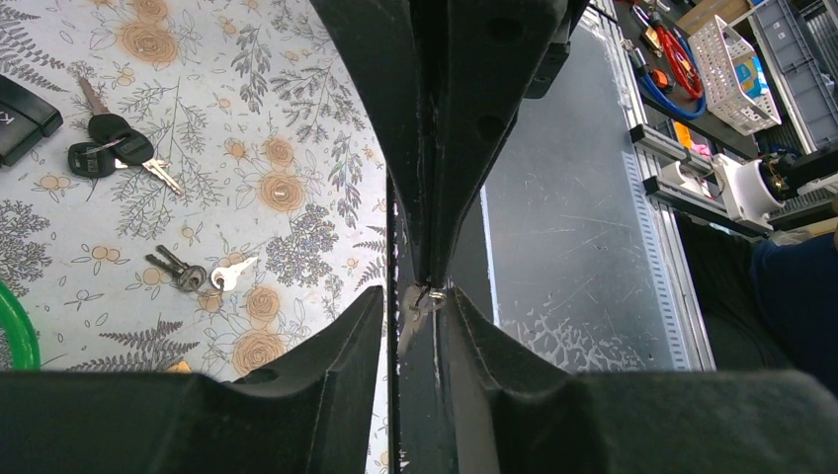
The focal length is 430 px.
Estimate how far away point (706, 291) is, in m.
0.852
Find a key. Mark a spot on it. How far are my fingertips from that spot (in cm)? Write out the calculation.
Where the fingertips would meet: pixel (414, 295), depth ≈ 14.9 cm
Key: pixel (109, 128), depth ≈ 32.5 cm
Ahead = object depth - fingertip depth = 32.5 - 14.9 = 17.6 cm
Right of the fingertips ≈ -23.9 cm
Down from the fingertips ≈ -10.6 cm
Distance = √(ahead² + right² + down²) = √(17.6² + (-23.9)² + (-10.6)²) = 31.5 cm
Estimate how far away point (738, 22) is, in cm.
337.5
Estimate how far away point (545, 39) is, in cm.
8.5
